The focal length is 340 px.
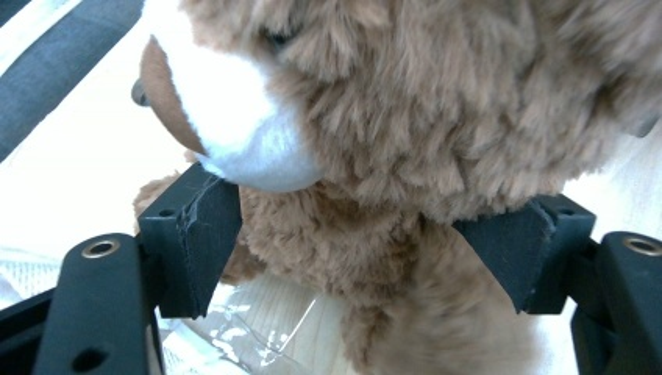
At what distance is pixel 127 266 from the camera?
0.065 m

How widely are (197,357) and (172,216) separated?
22.3 centimetres

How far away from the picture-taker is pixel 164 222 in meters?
0.072

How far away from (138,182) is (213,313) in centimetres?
14.5

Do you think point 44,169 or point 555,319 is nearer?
point 555,319

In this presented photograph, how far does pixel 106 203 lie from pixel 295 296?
195mm

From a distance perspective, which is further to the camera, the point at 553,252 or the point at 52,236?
the point at 52,236

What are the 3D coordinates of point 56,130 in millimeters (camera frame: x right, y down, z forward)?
(-281, -59, 344)

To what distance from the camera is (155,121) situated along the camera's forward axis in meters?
0.342

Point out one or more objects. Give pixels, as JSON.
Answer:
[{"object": "teddy bear", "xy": [437, 117]}]

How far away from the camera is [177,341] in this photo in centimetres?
25.4

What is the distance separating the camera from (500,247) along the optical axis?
0.090 metres

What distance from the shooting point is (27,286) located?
0.279 metres

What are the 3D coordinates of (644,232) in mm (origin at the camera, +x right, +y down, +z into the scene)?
(255, 36, 274)

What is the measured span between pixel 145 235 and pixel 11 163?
1.239 feet

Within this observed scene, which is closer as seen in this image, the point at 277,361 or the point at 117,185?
the point at 277,361

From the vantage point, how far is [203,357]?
0.818 ft

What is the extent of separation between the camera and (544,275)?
77mm
